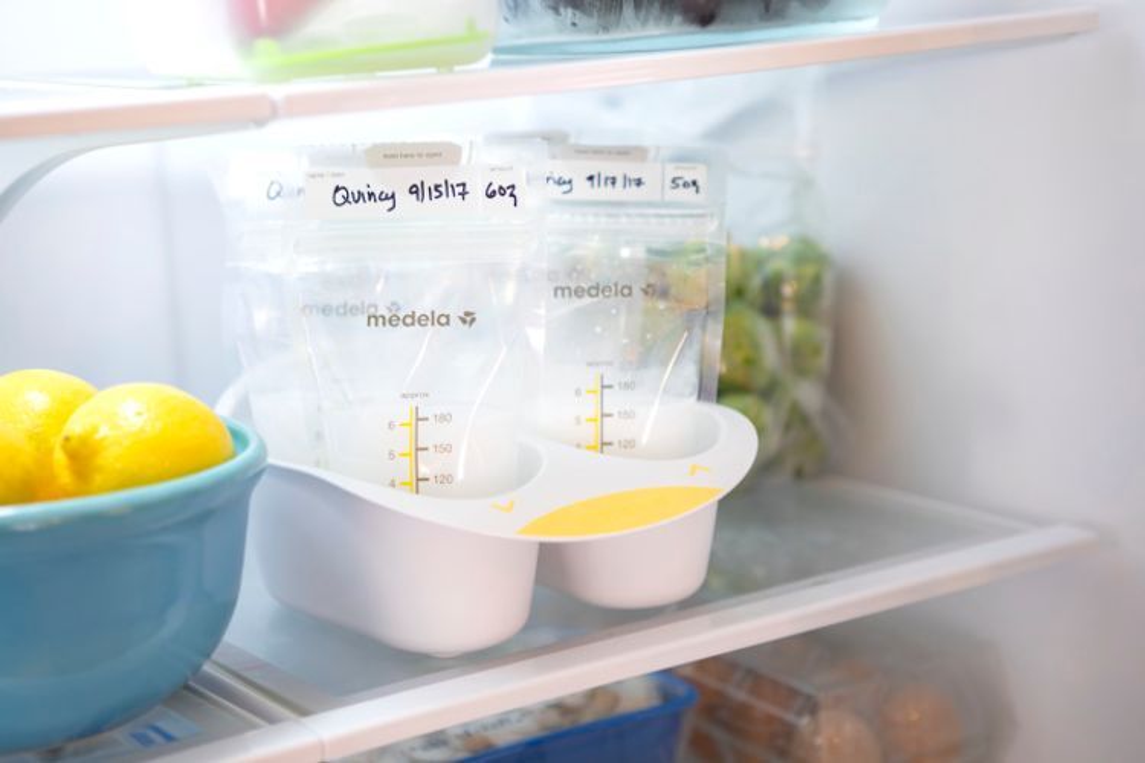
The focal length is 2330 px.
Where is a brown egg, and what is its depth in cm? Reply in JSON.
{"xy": [848, 684], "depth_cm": 105.8}
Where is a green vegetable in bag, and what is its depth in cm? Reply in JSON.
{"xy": [794, 278], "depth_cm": 111.6}
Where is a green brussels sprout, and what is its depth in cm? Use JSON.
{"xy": [748, 351], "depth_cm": 110.1}
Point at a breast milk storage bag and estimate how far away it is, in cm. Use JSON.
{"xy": [387, 382], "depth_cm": 91.4}
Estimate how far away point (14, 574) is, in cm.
78.7
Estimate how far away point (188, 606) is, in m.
0.83
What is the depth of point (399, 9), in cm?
85.8
